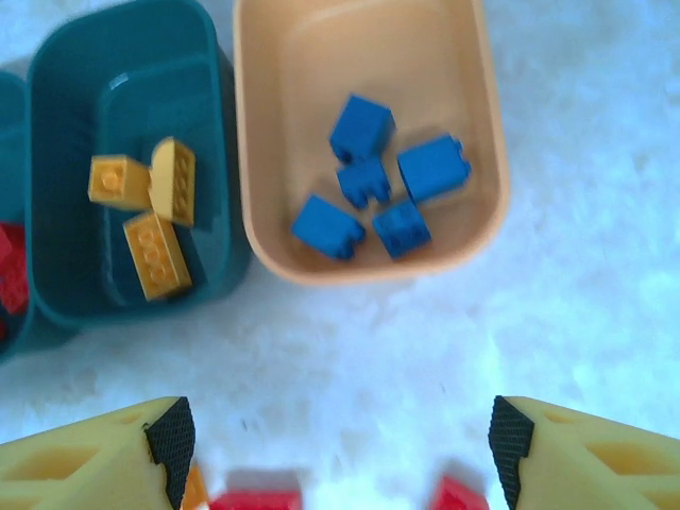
The blue lego at 432,167 and the orange container: which of them is farther from the lens? the orange container
Tell me how wide the blue lego at 432,167 is. (in cm) 4.1 cm
Across, is the blue brick at 324,227 bigger than 5.7 cm? nope
In the actual world, the blue lego at 432,167 is how far from the blue brick at 324,227? (in cm) 8.3 cm
What's the distance from my viewpoint to the blue brick at 324,227? (in cm) 29.0 cm
